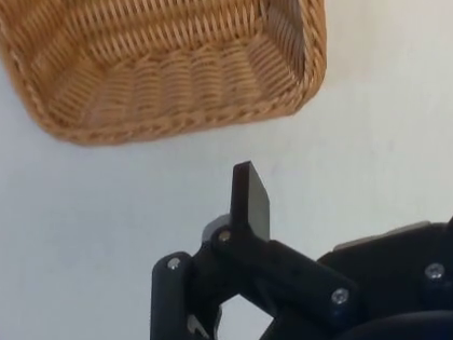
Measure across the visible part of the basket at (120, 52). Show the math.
Physical span ≈ 20.0 cm
Edges: (0, 53), (325, 53)
Span in the image = 325 − 0 = 325 px
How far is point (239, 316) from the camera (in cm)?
65.7
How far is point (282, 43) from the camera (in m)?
0.443
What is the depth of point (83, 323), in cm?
64.8
